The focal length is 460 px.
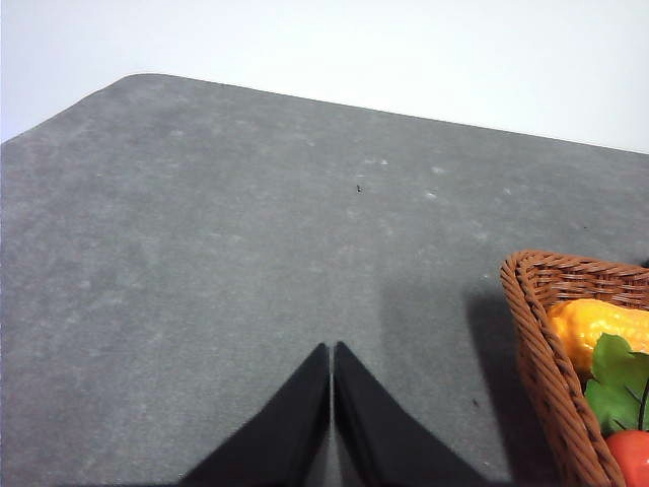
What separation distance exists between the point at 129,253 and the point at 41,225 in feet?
0.245

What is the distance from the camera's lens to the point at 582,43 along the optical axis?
660 millimetres

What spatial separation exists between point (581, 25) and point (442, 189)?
0.357 meters

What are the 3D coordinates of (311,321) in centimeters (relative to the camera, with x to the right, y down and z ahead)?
(-1.7, 5.2, 30.7)

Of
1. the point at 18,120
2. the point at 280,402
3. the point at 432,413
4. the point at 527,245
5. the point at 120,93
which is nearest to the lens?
the point at 280,402

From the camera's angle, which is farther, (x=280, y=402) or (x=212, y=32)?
(x=212, y=32)

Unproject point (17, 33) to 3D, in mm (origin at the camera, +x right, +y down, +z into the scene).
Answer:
(-477, -312, 684)

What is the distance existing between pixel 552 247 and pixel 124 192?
39.6cm

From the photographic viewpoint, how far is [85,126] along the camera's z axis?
0.507 meters

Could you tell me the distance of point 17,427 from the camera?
21.6cm

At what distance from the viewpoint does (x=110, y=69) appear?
708 mm

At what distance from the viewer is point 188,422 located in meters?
0.233

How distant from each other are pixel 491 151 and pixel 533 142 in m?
0.113

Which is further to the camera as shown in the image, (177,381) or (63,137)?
(63,137)

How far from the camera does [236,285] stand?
0.325 metres

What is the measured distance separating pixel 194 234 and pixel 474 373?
0.232m

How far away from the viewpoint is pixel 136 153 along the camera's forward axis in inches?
18.50

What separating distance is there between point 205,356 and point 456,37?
0.588 meters

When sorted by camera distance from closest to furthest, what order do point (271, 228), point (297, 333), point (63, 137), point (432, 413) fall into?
1. point (432, 413)
2. point (297, 333)
3. point (271, 228)
4. point (63, 137)

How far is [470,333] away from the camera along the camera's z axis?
321 millimetres

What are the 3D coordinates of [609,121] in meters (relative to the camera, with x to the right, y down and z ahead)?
(0.424, -0.189, 0.721)

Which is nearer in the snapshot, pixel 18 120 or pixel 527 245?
pixel 527 245

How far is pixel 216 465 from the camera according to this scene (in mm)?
72
